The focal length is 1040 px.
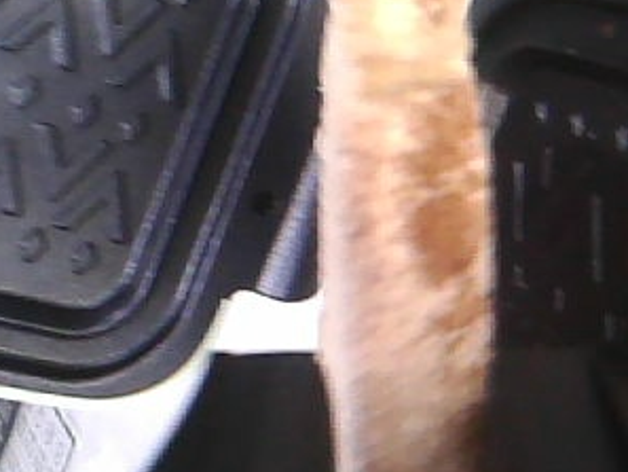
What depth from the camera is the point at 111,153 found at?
0.796 feet

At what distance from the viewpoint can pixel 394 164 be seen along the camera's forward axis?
0.368 feet

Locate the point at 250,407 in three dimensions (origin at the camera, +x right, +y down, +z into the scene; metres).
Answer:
(-0.007, 0.018, 0.114)

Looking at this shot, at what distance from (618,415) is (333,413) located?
0.099 feet

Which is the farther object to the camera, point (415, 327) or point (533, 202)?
point (533, 202)

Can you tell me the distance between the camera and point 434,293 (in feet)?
0.369

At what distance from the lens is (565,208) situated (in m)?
0.202

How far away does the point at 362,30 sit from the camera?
11.3 cm

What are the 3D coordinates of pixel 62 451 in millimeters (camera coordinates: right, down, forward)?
(-119, 101, 517)

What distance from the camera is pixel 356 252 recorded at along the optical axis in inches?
4.50

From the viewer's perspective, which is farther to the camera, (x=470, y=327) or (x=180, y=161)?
(x=180, y=161)

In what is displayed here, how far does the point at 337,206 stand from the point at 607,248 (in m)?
0.091

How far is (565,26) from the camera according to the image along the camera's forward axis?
0.208m

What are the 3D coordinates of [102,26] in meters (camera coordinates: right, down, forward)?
(-0.047, -0.046, 0.232)

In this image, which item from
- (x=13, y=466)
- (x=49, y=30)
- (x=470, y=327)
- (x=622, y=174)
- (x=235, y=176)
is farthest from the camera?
(x=13, y=466)

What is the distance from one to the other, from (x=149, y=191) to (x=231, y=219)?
0.81 inches

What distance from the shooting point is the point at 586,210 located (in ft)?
0.647

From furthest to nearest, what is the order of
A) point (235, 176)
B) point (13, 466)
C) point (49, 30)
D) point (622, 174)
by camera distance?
point (13, 466) → point (235, 176) → point (49, 30) → point (622, 174)

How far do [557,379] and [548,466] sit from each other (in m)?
0.015

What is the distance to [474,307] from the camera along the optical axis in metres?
0.113

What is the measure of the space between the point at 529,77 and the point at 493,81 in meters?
0.011

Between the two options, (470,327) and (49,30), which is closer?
(470,327)

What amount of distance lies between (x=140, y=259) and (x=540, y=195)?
0.325 feet
